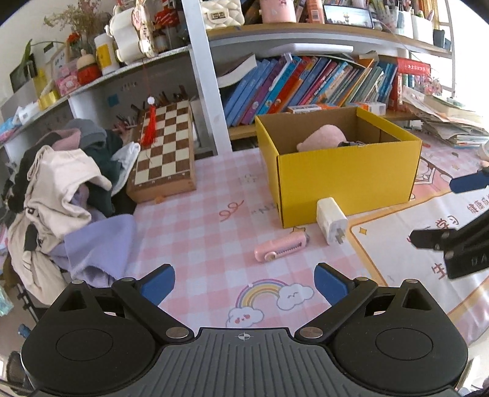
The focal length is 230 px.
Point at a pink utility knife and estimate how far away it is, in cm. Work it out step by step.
Pixel: (272, 250)
Edges: (254, 256), (308, 236)
Apparent size = √((308 − 254)² + (256 − 236)²) = 58 px
Physical size ≈ 7.5 cm
Distance = focal length × physical size / apparent size = 230 × 7.5 / 58 = 29.7 cm
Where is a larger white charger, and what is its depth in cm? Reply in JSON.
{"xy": [332, 221], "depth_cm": 27.6}
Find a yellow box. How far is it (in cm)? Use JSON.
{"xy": [370, 177], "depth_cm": 29.4}
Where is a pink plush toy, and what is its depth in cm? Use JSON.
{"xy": [328, 137], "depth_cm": 39.7}
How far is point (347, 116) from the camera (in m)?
0.442
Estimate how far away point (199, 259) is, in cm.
31.6
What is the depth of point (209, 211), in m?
0.404
